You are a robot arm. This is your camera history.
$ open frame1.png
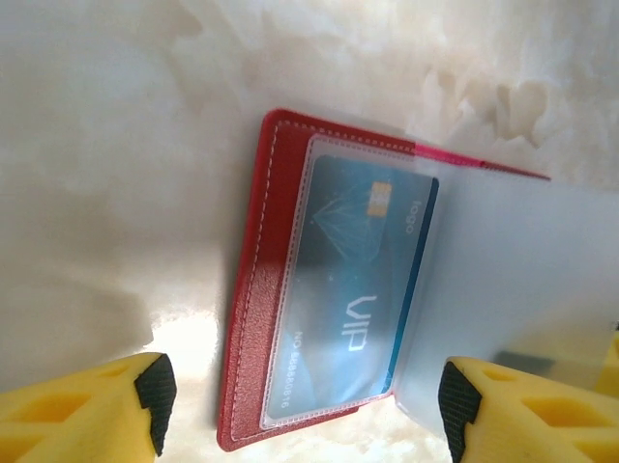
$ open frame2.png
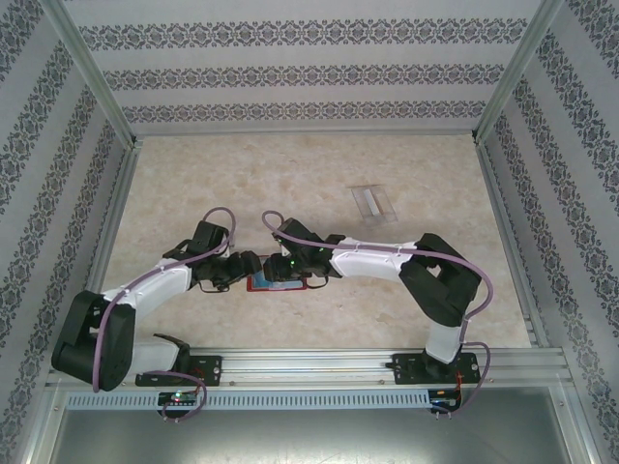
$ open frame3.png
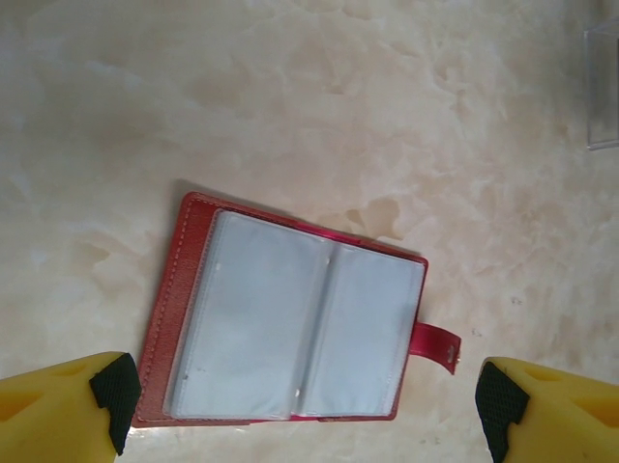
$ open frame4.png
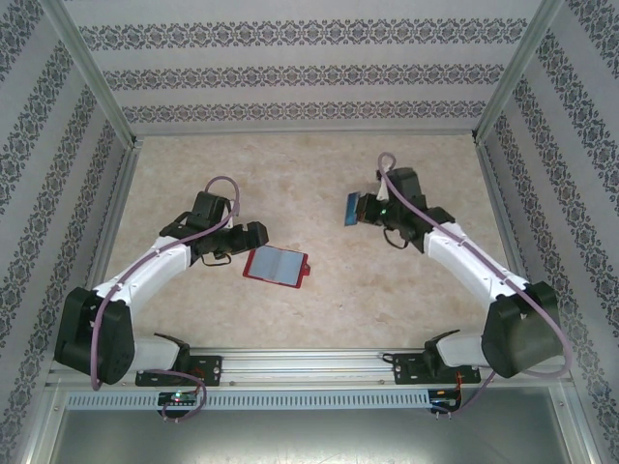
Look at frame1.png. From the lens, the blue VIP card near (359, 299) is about 13cm away.
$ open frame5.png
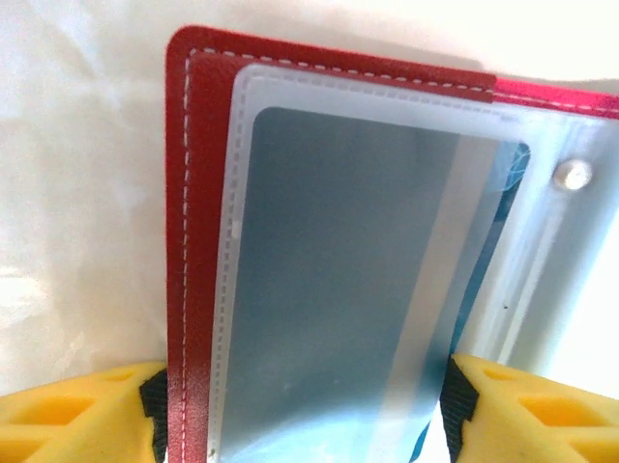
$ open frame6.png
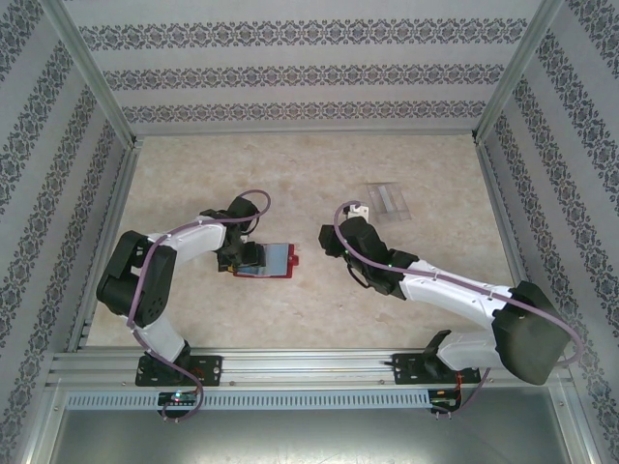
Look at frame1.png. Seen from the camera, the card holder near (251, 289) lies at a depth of 11cm.
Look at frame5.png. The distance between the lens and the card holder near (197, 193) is 7cm.
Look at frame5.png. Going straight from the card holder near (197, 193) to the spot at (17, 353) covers 6cm.
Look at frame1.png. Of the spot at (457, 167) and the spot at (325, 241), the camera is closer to the spot at (325, 241).
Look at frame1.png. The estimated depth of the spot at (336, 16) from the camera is 11cm.
